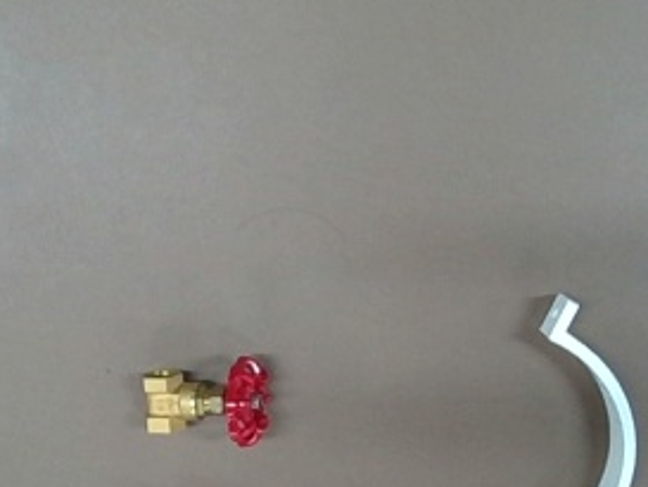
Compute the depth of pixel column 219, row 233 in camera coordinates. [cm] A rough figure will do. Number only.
55
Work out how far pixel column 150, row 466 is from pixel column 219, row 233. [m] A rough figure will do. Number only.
0.15
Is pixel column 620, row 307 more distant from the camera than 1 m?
no
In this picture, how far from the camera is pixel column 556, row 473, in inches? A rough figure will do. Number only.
22
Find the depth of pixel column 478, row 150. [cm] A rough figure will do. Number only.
55
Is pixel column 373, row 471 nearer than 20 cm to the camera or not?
no
